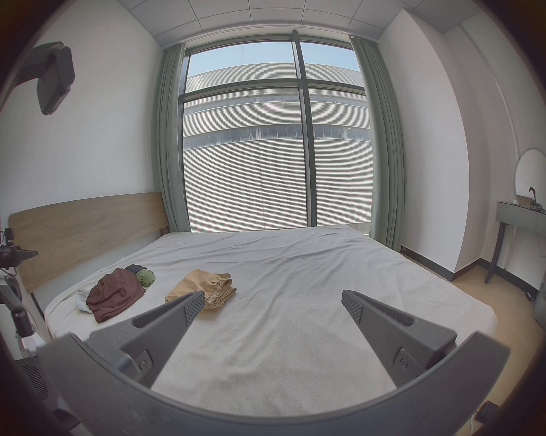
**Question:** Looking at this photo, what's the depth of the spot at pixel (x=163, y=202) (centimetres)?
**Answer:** 141.0 cm

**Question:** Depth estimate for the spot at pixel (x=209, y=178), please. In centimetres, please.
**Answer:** 151.4 cm

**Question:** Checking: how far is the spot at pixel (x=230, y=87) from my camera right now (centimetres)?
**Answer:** 129.1 cm

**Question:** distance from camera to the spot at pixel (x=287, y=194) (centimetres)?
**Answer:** 157.9 cm

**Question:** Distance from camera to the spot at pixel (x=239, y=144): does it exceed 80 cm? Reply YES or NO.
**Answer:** YES

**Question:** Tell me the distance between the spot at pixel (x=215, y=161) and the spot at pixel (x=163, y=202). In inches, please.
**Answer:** 29.4 in

